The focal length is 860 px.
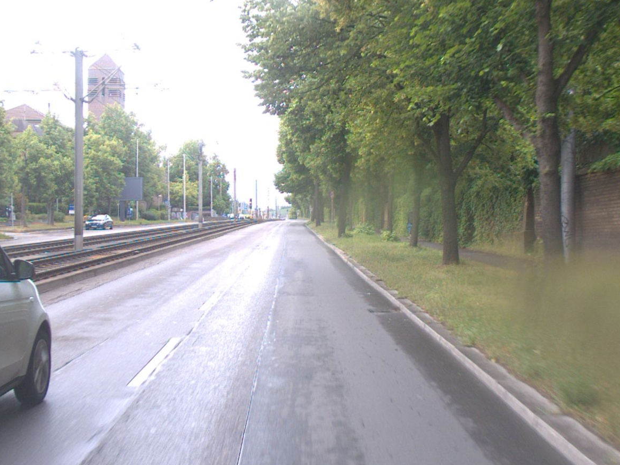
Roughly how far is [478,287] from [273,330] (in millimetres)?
5363

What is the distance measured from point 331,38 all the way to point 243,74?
10.0 ft

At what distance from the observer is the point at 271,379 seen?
313 inches

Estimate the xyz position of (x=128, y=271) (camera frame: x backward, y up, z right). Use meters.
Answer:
(-20.70, -0.90, -4.37)

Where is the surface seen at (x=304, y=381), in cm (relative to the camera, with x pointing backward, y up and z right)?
(-772, -127, -5)

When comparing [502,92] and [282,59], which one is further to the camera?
[282,59]

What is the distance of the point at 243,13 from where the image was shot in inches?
871

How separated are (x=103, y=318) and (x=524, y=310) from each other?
5740 mm

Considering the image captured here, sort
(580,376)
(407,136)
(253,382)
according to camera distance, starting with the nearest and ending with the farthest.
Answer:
(580,376) → (253,382) → (407,136)

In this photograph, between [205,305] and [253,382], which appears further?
[205,305]

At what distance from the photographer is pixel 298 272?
2181 centimetres

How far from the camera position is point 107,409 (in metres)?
6.59

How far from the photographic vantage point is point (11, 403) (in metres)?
6.14

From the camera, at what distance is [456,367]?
8496mm

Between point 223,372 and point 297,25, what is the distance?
41.7 feet

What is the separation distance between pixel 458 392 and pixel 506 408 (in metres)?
0.57

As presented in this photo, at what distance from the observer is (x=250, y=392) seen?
287 inches

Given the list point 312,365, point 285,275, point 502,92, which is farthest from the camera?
point 285,275

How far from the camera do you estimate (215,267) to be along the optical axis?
22.5 meters

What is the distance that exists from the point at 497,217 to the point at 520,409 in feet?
84.5

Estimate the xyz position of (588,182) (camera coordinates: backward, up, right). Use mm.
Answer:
(-22107, 1241, 7191)

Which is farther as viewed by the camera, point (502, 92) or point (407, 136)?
point (407, 136)

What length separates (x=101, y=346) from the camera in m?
9.66
